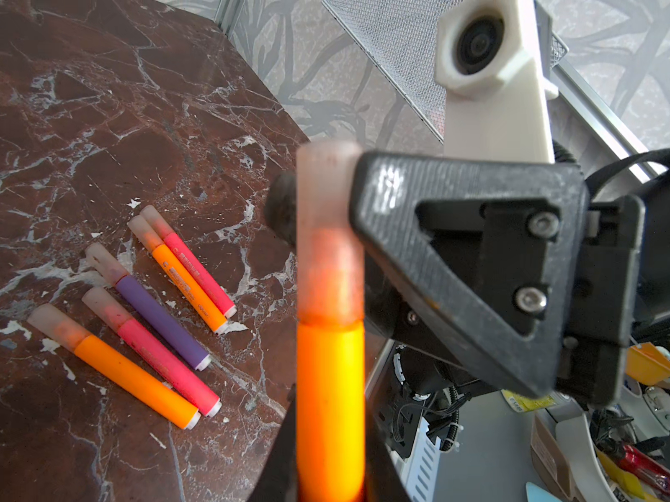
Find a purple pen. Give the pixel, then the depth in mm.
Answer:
[161, 321], 238 mm

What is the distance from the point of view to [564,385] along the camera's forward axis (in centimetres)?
9.4

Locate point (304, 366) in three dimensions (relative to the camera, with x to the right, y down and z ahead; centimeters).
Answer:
(-0.7, 2.3, 6.0)

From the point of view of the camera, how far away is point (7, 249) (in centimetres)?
20.9

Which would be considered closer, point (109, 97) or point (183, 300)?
point (183, 300)

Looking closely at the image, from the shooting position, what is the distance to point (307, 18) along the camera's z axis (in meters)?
0.610

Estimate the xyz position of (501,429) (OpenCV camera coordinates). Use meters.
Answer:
(0.278, 0.280, 0.477)

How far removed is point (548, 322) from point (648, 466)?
2.545 feet

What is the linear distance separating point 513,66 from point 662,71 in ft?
1.765

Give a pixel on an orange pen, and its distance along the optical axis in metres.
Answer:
(331,391), 0.059 metres

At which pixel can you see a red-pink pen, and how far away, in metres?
[168, 361], 0.225 metres

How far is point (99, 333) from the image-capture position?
218 millimetres

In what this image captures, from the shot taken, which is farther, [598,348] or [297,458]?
[598,348]

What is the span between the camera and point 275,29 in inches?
25.66

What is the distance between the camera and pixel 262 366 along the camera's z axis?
0.933 ft

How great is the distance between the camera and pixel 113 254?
25.2cm

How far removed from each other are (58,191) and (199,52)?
40.7 centimetres

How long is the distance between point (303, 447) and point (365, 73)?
66.6 cm

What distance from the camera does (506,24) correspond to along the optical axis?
0.358 ft

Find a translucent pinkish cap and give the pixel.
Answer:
(328, 226)

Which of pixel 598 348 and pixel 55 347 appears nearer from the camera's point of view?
pixel 598 348
